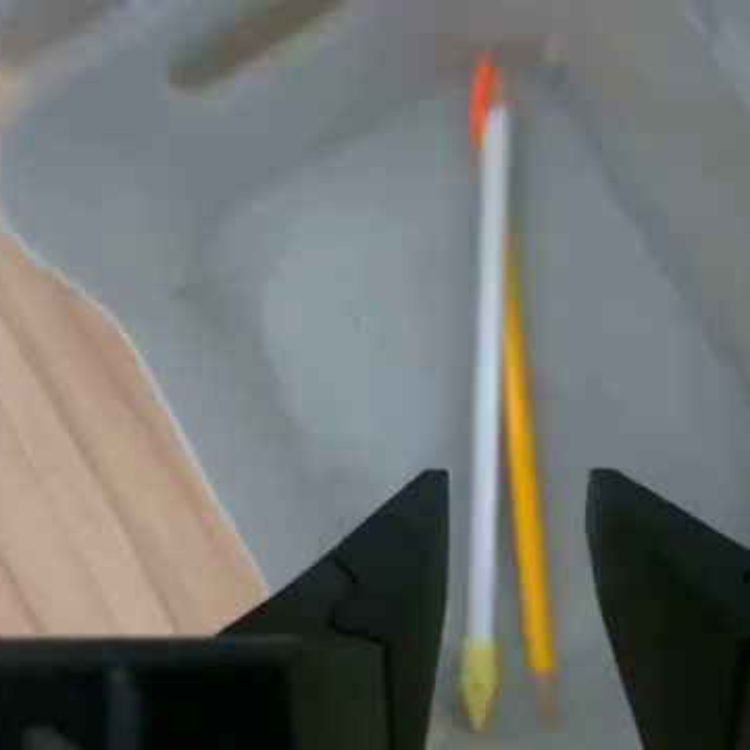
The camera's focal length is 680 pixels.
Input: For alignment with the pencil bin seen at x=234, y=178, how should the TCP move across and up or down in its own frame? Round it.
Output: left 8 cm; up 4 cm
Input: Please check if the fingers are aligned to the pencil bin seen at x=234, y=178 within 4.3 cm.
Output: no
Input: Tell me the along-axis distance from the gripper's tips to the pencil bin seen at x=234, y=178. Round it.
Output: 10 cm
